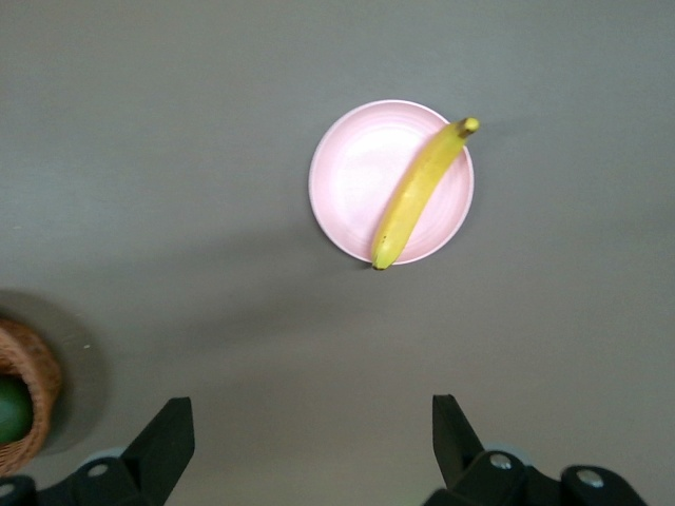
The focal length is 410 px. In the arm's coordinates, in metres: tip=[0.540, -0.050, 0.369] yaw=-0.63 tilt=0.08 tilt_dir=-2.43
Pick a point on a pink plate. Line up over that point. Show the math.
Pink plate: at (352, 179)
Where the gripper would land: (334, 246)
Offset right in the picture ~ 0.025 m
Offset up in the picture ~ 0.085 m
Picture right, in the arm's axes = (cos(yaw), sin(yaw)) = (cos(-0.63), sin(-0.63)) = (0.808, -0.589)
Picture up, in the arm's axes = (-sin(yaw), cos(yaw)) = (0.589, 0.808)
Move = offset right * picture right + offset up * picture up = 0.025 * (0.808, -0.589) + 0.085 * (0.589, 0.808) = (0.070, 0.054) m
Target = tip + move = (0.540, -0.050) + (0.070, 0.054) = (0.610, 0.004) m
Distance to move = sqrt(0.070**2 + 0.054**2) = 0.088 m
Already lined up (within 0.02 m)? 0.088 >= 0.02, so no
